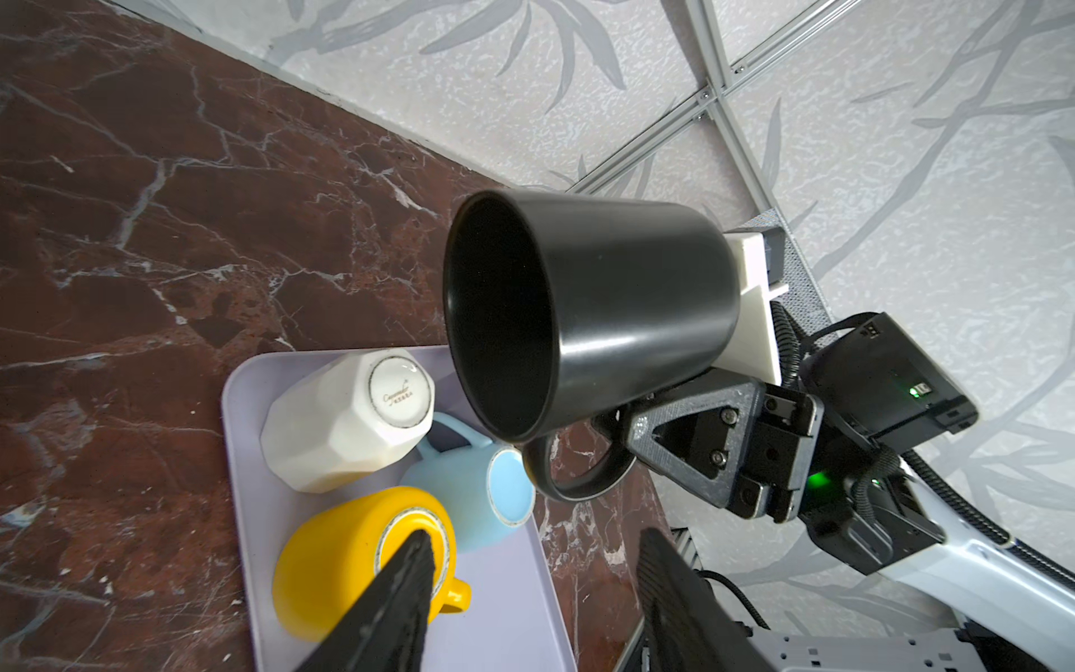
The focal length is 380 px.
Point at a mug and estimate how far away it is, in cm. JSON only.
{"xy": [611, 303], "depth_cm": 11.1}
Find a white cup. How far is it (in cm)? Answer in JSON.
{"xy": [343, 419], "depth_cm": 22.4}
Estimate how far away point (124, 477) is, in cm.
21.7
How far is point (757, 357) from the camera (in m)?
0.19
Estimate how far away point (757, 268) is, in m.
0.18
